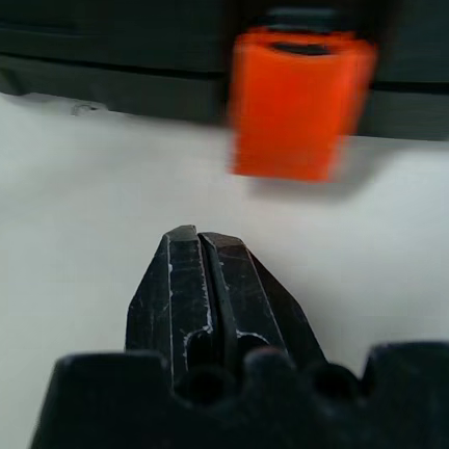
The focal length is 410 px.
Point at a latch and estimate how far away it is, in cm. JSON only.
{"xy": [294, 102], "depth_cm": 9.1}
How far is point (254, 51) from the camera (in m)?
0.087
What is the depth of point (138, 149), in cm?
13.6
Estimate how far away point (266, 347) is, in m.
0.062
